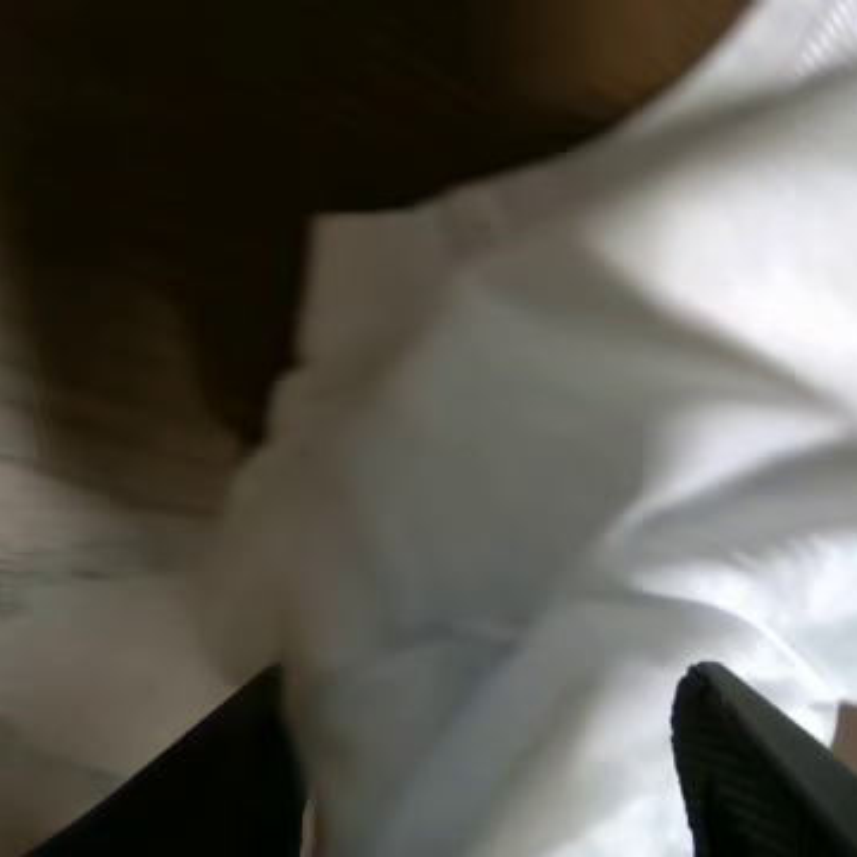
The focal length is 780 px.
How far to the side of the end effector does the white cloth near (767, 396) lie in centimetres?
About 6.6 centimetres right, I think.
